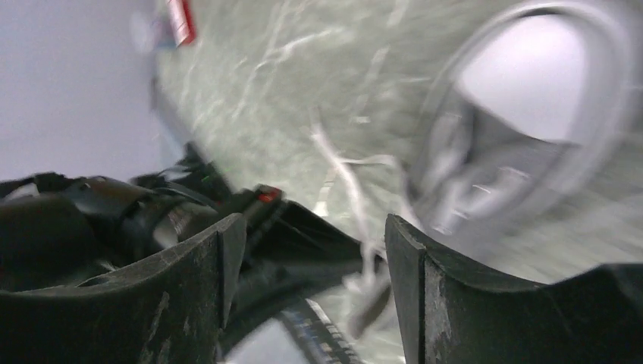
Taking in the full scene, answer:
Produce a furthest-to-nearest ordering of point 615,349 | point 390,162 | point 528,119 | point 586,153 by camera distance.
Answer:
1. point 390,162
2. point 586,153
3. point 528,119
4. point 615,349

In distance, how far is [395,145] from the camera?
272 mm

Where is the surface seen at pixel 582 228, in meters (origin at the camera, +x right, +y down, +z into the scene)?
(0.148, 0.028, 0.189)

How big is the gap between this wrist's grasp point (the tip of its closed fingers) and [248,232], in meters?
0.057

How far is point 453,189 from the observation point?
0.598ft

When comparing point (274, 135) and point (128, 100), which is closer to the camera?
point (274, 135)

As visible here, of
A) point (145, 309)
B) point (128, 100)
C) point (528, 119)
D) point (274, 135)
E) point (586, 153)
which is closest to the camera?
point (145, 309)

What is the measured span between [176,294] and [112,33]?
683 millimetres

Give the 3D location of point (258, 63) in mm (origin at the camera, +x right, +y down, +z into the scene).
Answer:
(-82, -138, 386)

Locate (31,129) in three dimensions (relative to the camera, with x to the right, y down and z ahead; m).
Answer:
(-0.553, -0.095, 0.608)

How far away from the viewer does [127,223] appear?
19.6cm

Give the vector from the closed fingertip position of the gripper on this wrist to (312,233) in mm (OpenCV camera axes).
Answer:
(-4, 16, 67)

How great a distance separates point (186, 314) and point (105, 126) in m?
0.759

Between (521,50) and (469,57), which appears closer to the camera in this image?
(521,50)

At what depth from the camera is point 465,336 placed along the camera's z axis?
0.207 ft

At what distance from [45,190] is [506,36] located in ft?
0.962

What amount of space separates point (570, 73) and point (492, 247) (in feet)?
0.424

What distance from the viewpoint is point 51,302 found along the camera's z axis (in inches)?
1.77

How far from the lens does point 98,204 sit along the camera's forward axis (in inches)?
8.00

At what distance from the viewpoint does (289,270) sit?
18.6cm

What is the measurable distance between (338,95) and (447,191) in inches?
6.20

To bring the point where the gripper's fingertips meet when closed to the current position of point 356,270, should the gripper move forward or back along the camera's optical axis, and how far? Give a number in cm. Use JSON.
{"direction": "forward", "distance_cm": 6.4}

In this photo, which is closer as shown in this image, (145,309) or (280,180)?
(145,309)

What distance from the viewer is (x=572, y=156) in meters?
0.183

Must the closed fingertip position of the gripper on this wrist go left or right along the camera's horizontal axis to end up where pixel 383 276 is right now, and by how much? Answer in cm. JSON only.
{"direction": "right", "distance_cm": 4.3}

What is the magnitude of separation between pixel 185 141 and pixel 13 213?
50.5 centimetres

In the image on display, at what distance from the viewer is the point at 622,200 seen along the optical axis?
0.566 feet
